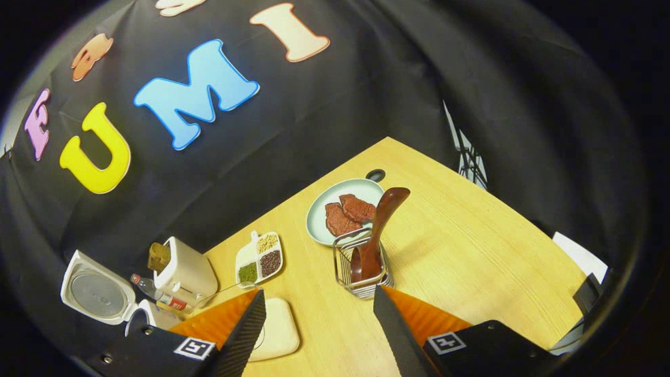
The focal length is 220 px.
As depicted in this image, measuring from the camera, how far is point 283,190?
764mm

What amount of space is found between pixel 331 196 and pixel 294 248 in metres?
0.17

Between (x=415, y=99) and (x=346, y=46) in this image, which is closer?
(x=346, y=46)

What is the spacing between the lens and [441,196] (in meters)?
0.42

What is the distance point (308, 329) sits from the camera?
0.32 m

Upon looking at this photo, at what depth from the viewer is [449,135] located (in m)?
0.78

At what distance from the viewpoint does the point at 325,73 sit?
2.035 feet

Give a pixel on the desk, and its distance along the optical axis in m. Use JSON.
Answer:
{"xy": [477, 252], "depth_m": 0.296}

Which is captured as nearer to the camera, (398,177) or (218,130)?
(398,177)

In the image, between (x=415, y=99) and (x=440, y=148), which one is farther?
(x=440, y=148)

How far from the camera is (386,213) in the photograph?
24.5 cm

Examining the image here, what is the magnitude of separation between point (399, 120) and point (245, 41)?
0.61 m

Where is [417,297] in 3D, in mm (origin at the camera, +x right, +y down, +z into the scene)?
(136, 193, 293)

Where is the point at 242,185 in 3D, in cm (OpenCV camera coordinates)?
(-31.2, -1.5, 69.9)

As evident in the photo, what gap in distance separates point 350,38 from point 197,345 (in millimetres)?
843

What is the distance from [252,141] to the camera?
65.3 cm

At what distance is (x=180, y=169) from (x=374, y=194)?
60.5 centimetres

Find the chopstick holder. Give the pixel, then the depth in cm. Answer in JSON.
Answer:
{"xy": [363, 271], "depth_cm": 29.6}

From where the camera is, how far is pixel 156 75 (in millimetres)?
413
